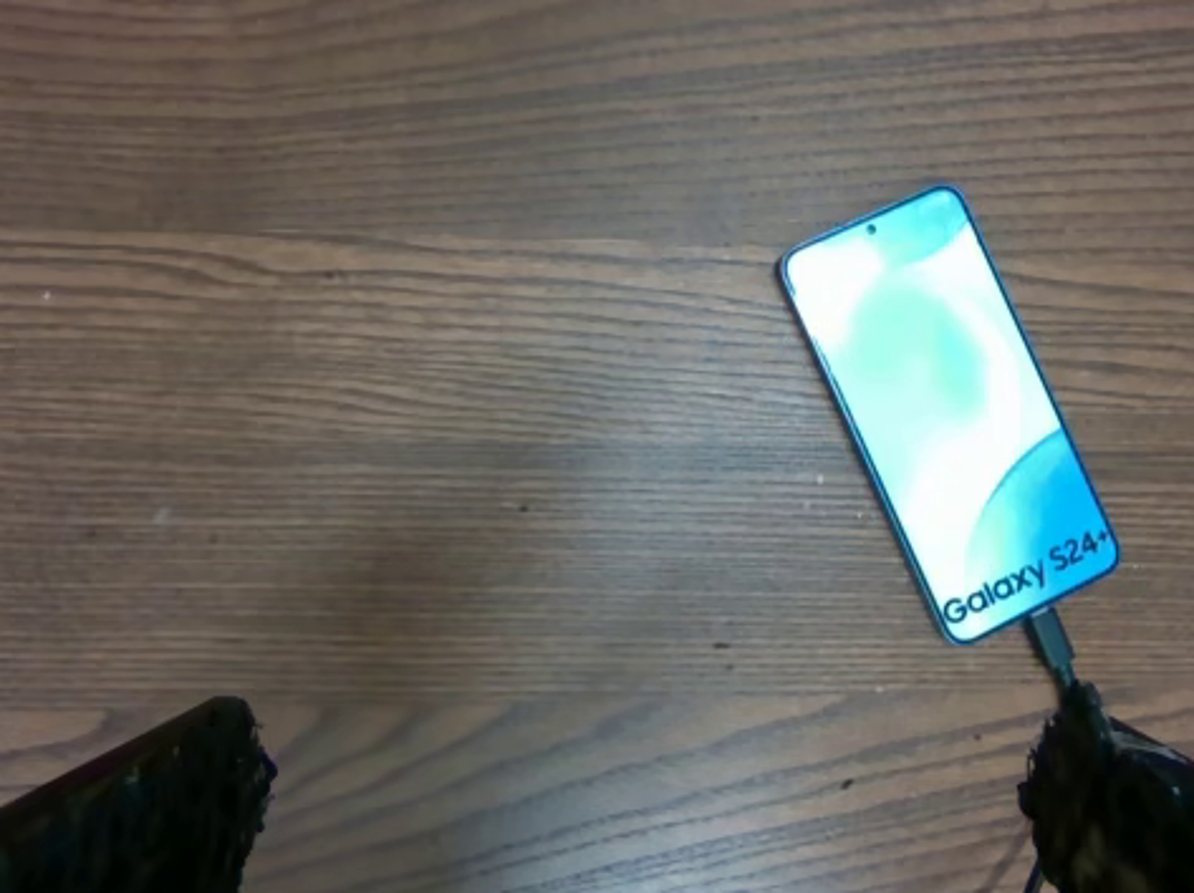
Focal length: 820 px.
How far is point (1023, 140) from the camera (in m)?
0.314
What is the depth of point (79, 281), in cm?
27.4
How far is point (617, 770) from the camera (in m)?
0.289
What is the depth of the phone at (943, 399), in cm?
30.0
